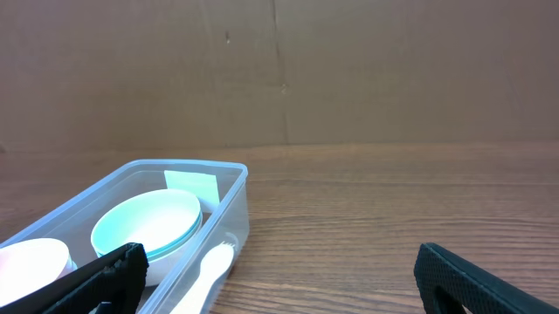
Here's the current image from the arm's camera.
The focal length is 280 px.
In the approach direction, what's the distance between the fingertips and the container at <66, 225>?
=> 174 millimeters
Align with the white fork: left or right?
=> left
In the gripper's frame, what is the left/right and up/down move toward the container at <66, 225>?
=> 231 millimeters to the left / 125 millimeters down
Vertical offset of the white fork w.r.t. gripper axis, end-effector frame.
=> 176 millimeters down
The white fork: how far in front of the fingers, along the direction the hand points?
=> 173 millimeters
